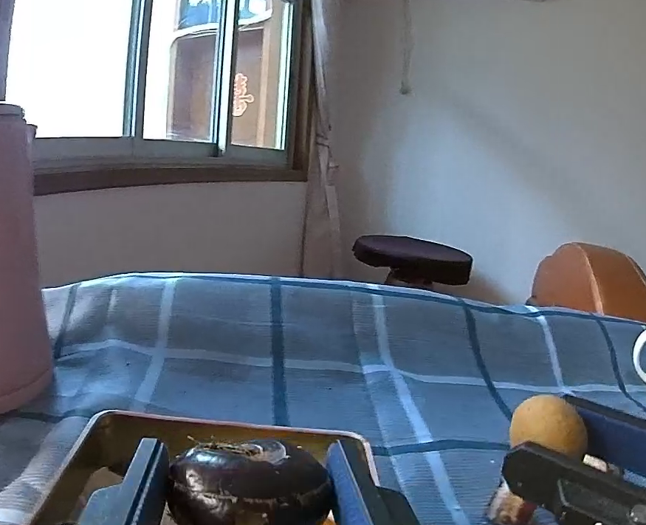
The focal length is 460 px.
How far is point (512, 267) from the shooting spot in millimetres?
2498

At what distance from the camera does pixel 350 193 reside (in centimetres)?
278.3

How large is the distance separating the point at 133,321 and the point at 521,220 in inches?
96.71

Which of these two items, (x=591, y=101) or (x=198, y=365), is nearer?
(x=198, y=365)

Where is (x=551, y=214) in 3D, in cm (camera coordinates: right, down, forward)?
(131.4, -31.2, 236.0)

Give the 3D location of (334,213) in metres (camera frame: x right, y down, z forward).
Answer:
(0.067, -0.281, 2.584)

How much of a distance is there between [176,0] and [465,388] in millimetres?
1733

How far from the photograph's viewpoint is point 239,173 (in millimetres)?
1915

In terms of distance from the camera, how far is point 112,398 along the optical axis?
296 millimetres

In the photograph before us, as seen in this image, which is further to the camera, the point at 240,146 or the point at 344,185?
the point at 344,185

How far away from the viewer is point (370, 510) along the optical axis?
3.27 inches

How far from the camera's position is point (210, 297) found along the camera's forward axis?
0.424 metres

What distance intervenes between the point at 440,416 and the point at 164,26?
65.68 inches

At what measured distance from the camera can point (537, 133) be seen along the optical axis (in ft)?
7.605

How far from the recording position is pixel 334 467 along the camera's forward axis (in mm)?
107

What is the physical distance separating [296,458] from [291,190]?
2375 mm

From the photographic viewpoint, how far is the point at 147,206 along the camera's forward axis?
1.428m

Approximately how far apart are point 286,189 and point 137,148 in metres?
1.026

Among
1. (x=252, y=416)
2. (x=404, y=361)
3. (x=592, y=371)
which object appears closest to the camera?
(x=252, y=416)

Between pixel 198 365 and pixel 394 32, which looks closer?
pixel 198 365

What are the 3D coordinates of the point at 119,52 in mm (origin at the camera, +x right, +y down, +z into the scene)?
(-638, -736, 1300)

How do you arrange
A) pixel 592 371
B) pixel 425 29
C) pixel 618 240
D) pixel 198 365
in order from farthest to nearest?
pixel 425 29 → pixel 618 240 → pixel 592 371 → pixel 198 365

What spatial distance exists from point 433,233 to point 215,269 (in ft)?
4.486
